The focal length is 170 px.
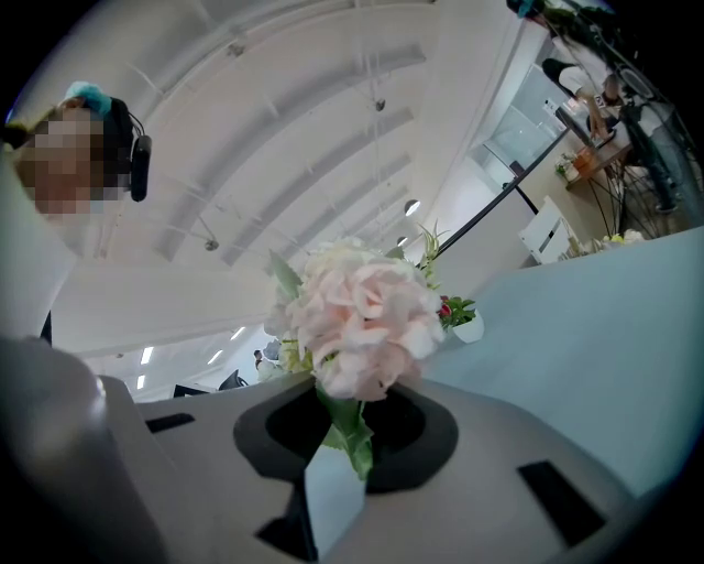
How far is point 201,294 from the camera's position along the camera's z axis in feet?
8.24

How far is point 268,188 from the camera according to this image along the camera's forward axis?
2704 mm

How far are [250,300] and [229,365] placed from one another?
3.29m

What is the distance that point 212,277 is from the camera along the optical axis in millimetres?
2942

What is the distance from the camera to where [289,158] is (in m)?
2.41

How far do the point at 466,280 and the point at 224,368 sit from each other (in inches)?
280.08

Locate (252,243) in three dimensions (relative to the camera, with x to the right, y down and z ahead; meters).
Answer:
(-2.373, -0.977, 3.608)

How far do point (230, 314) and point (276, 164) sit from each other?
9.689 ft

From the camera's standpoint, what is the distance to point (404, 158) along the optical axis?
400.4 cm

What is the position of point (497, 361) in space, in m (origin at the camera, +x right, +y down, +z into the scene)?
(0.301, 0.159, 0.259)

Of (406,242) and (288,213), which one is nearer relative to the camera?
(288,213)

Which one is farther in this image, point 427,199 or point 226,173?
point 427,199

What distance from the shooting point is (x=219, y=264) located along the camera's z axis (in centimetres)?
325.7

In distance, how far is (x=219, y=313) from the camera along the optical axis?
268.7cm

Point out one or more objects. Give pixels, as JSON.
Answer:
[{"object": "pink blooms", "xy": [358, 314]}]

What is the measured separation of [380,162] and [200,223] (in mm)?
4168

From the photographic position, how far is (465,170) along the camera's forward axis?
10.497ft

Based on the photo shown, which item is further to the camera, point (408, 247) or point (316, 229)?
point (408, 247)
